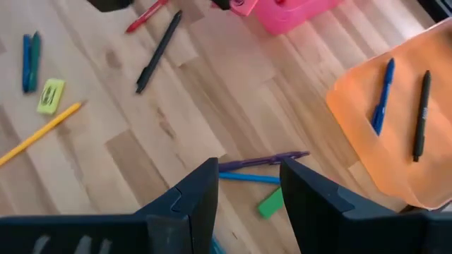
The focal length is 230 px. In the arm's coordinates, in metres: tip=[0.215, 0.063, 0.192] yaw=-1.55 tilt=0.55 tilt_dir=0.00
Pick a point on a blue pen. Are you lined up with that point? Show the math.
Blue pen: at (246, 178)
Spot straight below the gripper: (236, 169)
Gap right in the picture ≈ 0.015 m
Gap up in the picture ≈ -0.012 m
Picture right, in the arm's axes = (cos(yaw), sin(yaw)) = (cos(-1.55), sin(-1.55)) = (0.021, -1.000)
Picture up, in the arm's axes = (-sin(yaw), cos(yaw)) = (1.000, 0.021)
Move = gap right × picture right + gap up × picture up = 0.015 × (0.021, -1.000) + (-0.012) × (1.000, 0.021) = (-0.012, -0.015) m
Target = tip + move = (0.215, 0.063) + (-0.012, -0.015) = (0.203, 0.048) m
Distance to move = √((-0.012)² + (-0.015)²) = 0.019 m
Lined up (within 0.02 m)? 0.019 < 0.02, so yes
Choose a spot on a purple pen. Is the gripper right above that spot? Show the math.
Purple pen: at (261, 161)
Spot straight below the gripper: (236, 169)
Gap right in the picture ≈ 0.035 m
Gap up in the picture ≈ 0.010 m
Picture right, in the arm's axes = (cos(yaw), sin(yaw)) = (cos(-1.55), sin(-1.55)) = (0.021, -1.000)
Picture up, in the arm's axes = (-sin(yaw), cos(yaw)) = (1.000, 0.021)
Move = gap right × picture right + gap up × picture up = 0.035 × (0.021, -1.000) + 0.010 × (1.000, 0.021) = (0.011, -0.035) m
Target = tip + move = (0.215, 0.063) + (0.011, -0.035) = (0.226, 0.028) m
Distance to move = √(0.011² + (-0.035)²) = 0.037 m
Lined up (within 0.02 m)? 0.037 ≥ 0.02, so no
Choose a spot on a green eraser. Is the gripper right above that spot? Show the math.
Green eraser: at (269, 203)
Spot straight below the gripper: (236, 169)
Gap right in the picture ≈ 0.045 m
Gap up in the picture ≈ -0.045 m
Picture right, in the arm's axes = (cos(yaw), sin(yaw)) = (cos(-1.55), sin(-1.55)) = (0.021, -1.000)
Picture up, in the arm's axes = (-sin(yaw), cos(yaw)) = (1.000, 0.021)
Move = gap right × picture right + gap up × picture up = 0.045 × (0.021, -1.000) + (-0.045) × (1.000, 0.021) = (-0.044, -0.046) m
Target = tip + move = (0.215, 0.063) + (-0.044, -0.046) = (0.171, 0.017) m
Distance to move = √((-0.044)² + (-0.046)²) = 0.064 m
Lined up (within 0.02 m)? 0.064 ≥ 0.02, so no
